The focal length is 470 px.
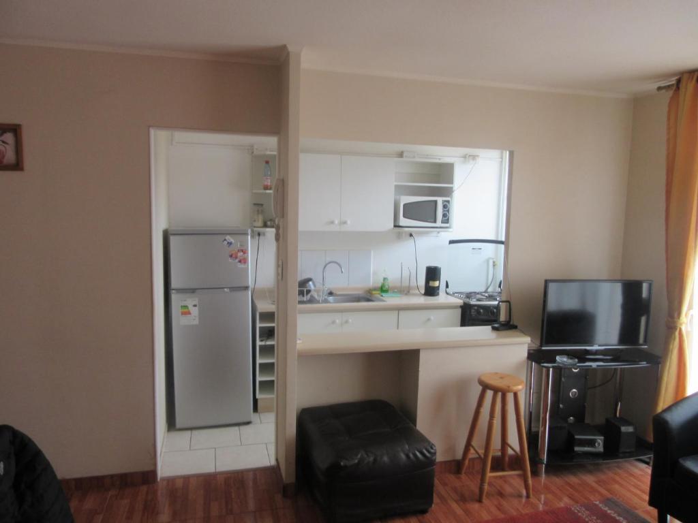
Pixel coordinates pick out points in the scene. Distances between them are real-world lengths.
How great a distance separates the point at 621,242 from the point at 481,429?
63.4 inches

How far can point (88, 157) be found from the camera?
2.45m

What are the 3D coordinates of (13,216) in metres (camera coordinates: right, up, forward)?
(-1.70, 0.23, 2.40)

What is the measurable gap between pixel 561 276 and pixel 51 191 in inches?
120

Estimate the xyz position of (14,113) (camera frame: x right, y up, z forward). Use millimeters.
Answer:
(-1660, 736, 2352)

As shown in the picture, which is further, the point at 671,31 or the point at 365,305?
the point at 365,305

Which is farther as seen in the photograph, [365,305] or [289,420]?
[365,305]

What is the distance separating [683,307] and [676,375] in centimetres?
41

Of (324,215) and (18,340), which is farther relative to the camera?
(324,215)

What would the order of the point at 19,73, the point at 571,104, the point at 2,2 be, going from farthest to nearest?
1. the point at 571,104
2. the point at 19,73
3. the point at 2,2

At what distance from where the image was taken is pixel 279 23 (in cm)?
204

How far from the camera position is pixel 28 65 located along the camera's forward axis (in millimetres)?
2332

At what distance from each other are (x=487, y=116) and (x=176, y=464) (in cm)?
292

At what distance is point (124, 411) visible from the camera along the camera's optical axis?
2.62m

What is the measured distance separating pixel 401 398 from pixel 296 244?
1.25m

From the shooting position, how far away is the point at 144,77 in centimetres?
247

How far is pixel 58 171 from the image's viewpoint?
2424 mm

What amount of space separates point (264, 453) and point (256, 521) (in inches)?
30.7

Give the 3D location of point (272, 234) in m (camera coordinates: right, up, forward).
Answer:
(-0.69, 0.25, 4.31)

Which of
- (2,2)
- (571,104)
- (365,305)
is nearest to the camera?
(2,2)

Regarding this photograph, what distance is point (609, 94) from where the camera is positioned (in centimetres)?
310

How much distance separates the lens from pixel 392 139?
277 cm

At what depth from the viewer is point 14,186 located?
7.83 ft
